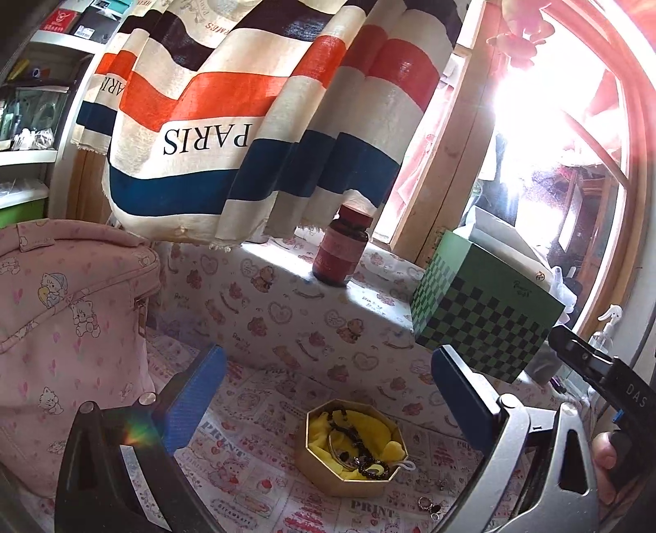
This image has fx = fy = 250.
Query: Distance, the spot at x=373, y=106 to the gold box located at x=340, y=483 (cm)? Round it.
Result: 37 cm
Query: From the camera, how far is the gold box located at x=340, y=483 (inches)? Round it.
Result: 7 in
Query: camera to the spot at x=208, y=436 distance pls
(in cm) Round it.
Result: 20 cm
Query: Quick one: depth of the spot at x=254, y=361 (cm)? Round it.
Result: 37 cm
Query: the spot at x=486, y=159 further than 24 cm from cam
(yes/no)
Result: Yes
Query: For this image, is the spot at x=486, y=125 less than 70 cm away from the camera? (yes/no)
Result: Yes
